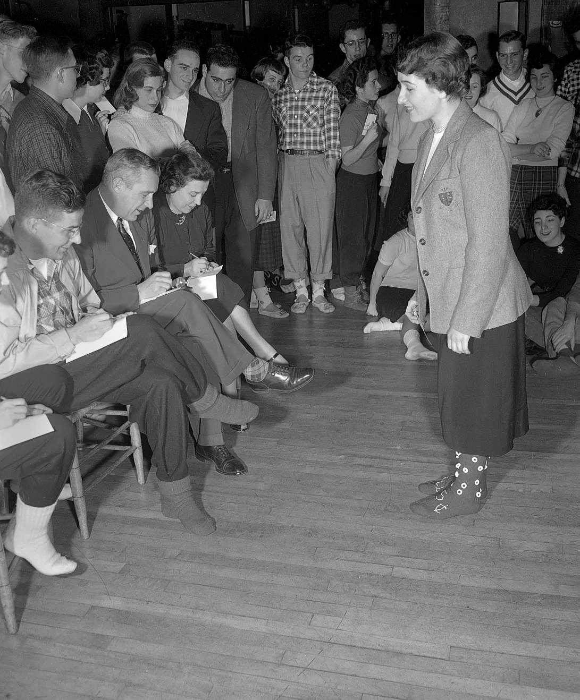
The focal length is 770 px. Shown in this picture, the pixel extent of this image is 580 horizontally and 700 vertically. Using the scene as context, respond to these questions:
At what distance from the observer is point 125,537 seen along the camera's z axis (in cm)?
267

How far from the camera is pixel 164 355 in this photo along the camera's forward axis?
2695mm

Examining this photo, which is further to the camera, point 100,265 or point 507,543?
point 100,265

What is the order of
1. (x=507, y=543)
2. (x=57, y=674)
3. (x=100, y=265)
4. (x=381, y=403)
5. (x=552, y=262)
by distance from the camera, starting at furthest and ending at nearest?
(x=552, y=262)
(x=381, y=403)
(x=100, y=265)
(x=507, y=543)
(x=57, y=674)

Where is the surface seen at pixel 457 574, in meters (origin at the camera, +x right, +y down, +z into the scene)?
(0.52, 0.70, 2.40)

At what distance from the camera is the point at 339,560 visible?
8.22 ft

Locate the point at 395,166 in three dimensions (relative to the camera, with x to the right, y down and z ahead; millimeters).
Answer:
(717, -1245, 5219)

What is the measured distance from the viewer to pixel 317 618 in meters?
2.23

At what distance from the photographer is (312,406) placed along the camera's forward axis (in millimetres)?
3691

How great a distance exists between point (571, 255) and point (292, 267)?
178cm

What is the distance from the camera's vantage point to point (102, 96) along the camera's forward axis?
3.94 m

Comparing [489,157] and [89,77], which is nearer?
[489,157]

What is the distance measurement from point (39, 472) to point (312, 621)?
900mm

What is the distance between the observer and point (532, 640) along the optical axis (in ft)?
6.91

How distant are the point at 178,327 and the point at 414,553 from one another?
4.19ft

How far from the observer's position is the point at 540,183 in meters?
5.04

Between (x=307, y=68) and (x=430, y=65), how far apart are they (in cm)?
273

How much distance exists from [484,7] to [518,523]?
15.0ft

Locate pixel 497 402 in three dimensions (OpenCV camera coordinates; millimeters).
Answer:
(677, 171, 2516)

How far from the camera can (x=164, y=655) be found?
6.92 feet

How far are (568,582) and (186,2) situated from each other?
5.52 meters

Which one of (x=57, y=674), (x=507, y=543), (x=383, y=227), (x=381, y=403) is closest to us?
(x=57, y=674)

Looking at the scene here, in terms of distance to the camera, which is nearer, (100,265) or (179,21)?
(100,265)
